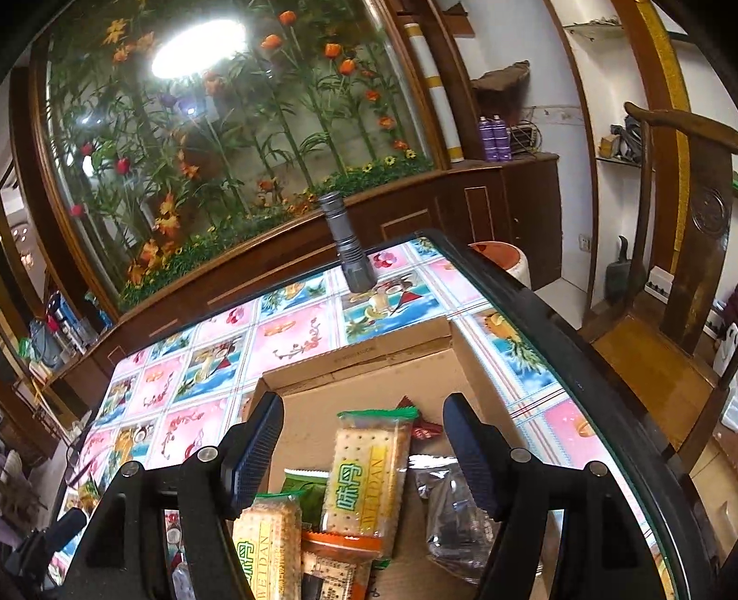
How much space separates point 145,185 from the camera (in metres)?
0.942

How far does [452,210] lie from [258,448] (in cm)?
137.0

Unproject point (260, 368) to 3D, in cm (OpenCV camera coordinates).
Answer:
(-14.4, 9.0, 35.8)

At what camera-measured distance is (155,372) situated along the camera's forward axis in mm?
440

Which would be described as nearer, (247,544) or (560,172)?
(247,544)

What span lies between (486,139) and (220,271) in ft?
4.385

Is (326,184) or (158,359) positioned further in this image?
(326,184)

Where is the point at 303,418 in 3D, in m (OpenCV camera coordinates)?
(-0.065, 0.117, 0.265)

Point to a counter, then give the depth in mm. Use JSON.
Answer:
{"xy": [291, 335], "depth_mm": 404}

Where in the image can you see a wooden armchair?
(671,288)

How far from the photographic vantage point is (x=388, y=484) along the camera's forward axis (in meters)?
0.149

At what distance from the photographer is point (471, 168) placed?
115.0 cm

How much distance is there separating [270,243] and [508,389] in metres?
1.139

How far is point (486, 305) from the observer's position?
1.065ft

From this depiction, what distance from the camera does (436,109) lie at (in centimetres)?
116.0

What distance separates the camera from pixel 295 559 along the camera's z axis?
11.3 cm

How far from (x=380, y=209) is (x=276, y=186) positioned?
46.9 centimetres

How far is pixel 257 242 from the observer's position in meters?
1.149

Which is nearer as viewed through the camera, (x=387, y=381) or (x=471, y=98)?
(x=387, y=381)

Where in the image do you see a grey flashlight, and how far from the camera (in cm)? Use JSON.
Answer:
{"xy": [349, 244], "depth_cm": 41.3}

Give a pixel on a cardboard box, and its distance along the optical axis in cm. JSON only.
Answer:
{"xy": [366, 367], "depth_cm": 28.8}
